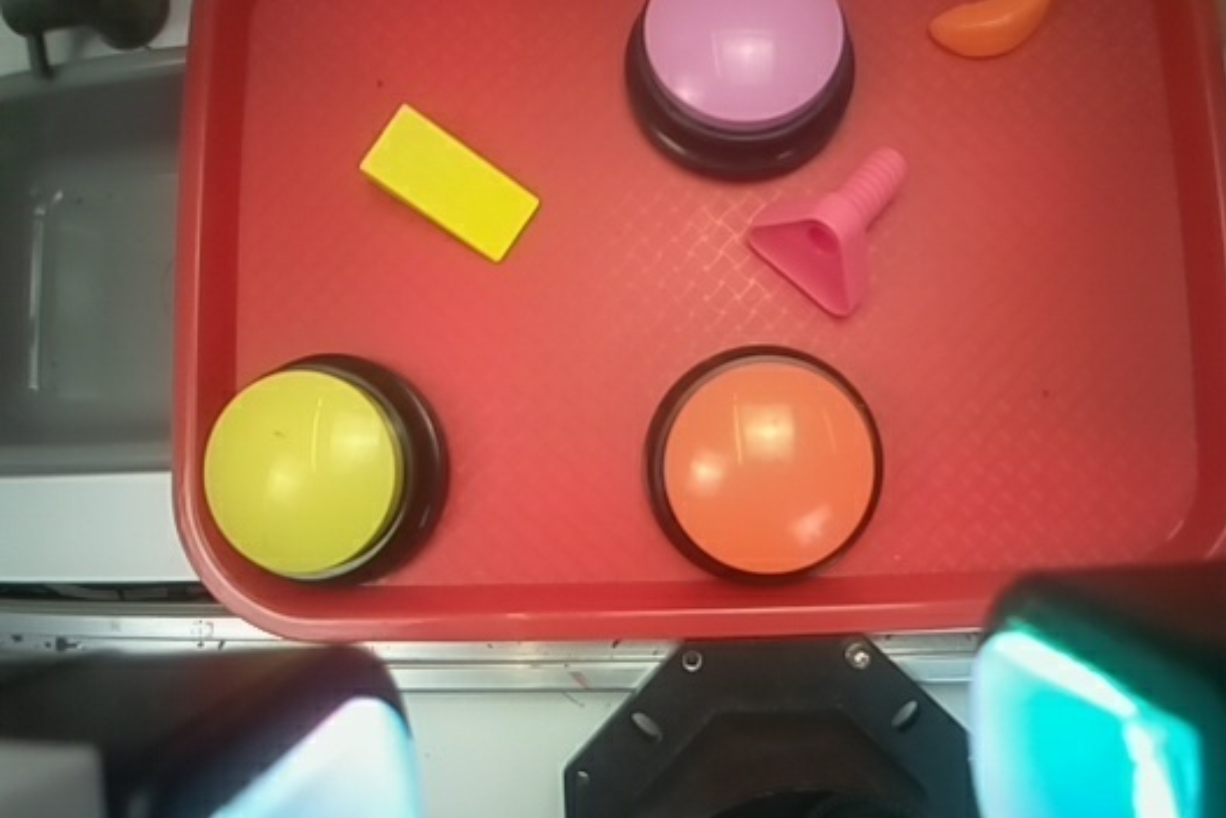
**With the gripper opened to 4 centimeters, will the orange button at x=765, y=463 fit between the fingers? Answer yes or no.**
No.

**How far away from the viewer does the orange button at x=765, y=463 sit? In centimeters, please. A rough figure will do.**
Roughly 25 centimeters.

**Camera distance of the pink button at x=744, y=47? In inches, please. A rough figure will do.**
Maybe 10 inches.

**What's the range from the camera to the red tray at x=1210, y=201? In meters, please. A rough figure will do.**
Its depth is about 0.29 meters.

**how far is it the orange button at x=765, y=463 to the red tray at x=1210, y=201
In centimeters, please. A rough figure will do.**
Looks like 21 centimeters.

